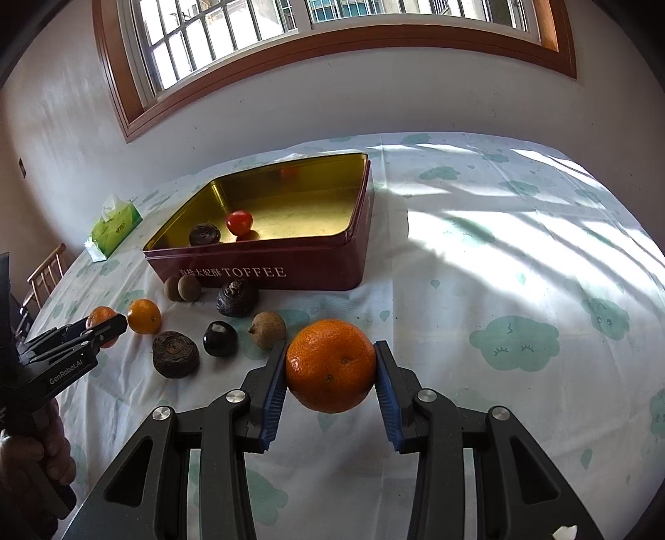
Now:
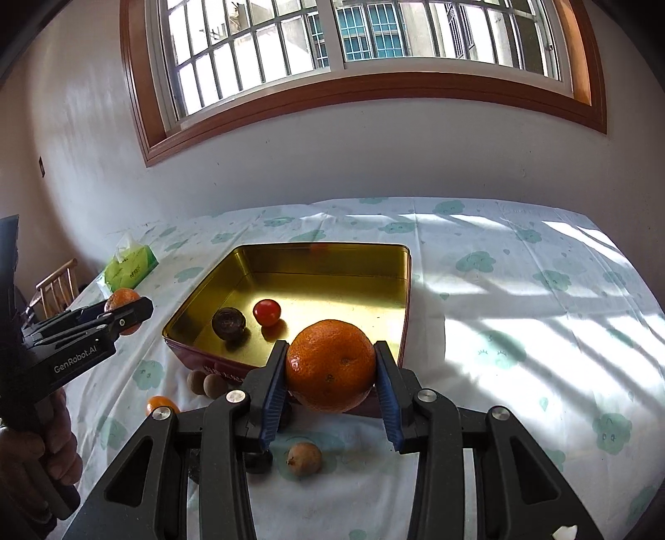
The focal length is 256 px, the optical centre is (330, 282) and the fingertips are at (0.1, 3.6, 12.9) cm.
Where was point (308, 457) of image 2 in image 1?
[270, 322]
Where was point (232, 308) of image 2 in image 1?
[207, 223]
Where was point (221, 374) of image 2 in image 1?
[194, 273]
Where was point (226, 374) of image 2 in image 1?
[198, 271]
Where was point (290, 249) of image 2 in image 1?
[262, 174]
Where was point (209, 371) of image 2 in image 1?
[183, 273]
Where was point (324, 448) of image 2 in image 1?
[289, 324]
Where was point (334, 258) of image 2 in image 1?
[302, 177]
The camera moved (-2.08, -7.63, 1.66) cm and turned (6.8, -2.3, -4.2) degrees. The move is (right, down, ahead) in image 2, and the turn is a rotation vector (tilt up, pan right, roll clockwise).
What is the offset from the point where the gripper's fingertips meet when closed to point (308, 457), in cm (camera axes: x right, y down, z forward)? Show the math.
In image 1: (270, 322)
Lens distortion: too large to triangulate
Depth by eye ≈ 14.4 cm
Right of the camera ≈ -1.5 cm
Down from the camera ≈ 11.8 cm
From the fingertips = (right, down, depth) − fingertips = (-1.5, 11.8, 14.4) − (0.1, 3.6, 12.9) = (-1.6, 8.2, 1.5) cm
If I closed now, would that point be between the fingertips? no
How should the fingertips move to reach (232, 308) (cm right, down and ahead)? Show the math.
In image 1: (207, 223)
Lens distortion: too large to triangulate
Depth by eye ≈ 27.0 cm
Right of the camera ≈ -11.0 cm
Down from the camera ≈ 2.9 cm
From the fingertips = (right, down, depth) − fingertips = (-11.0, 2.9, 27.0) − (0.1, 3.6, 12.9) = (-11.1, -0.7, 14.1) cm
If I closed now, would that point be between the fingertips? no
